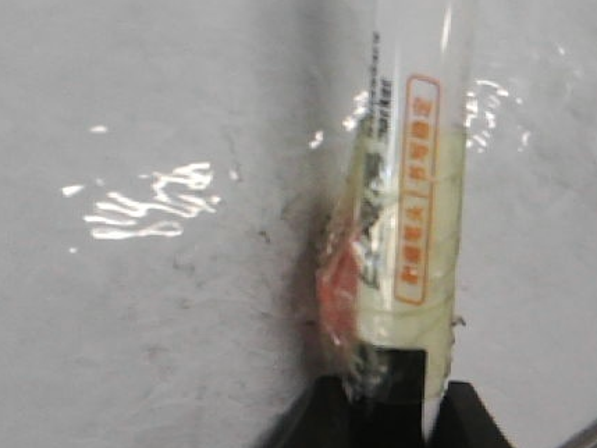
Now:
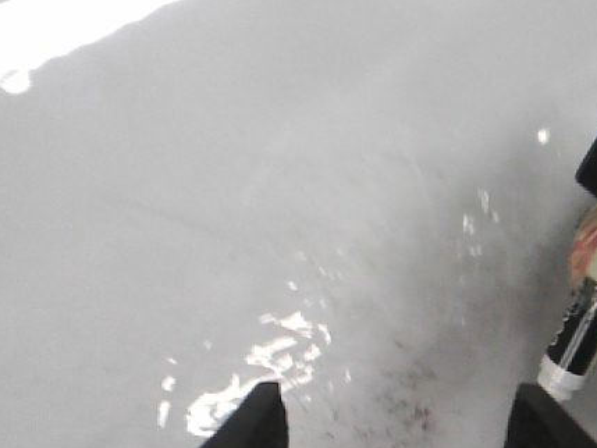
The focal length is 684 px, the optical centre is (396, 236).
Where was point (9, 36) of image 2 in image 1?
out of view
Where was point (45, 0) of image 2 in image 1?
out of view
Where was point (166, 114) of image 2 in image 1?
out of view
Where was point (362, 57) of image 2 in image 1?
out of view
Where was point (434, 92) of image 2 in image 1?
out of view
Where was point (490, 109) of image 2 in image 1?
out of view
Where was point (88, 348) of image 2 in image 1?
out of view
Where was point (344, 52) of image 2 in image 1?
out of view
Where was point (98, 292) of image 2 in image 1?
out of view
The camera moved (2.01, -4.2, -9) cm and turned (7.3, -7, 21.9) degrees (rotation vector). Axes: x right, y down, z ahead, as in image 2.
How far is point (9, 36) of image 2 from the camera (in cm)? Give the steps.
In image 1: out of view, so can't triangulate
Estimated depth ~ 20.1 cm
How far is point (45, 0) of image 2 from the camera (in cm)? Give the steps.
In image 1: out of view, so can't triangulate
Estimated depth ~ 20.8 cm
